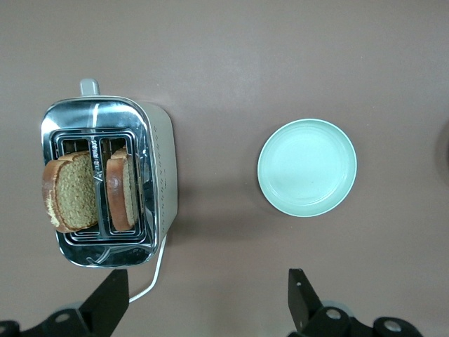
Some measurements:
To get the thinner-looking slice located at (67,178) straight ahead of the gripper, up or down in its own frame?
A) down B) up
B) up
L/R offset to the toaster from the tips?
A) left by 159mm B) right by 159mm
A) left by 159mm
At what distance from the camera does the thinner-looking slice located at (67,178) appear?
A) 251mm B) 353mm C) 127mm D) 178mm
B) 353mm
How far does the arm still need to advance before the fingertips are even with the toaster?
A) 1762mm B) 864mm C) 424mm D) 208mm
D) 208mm
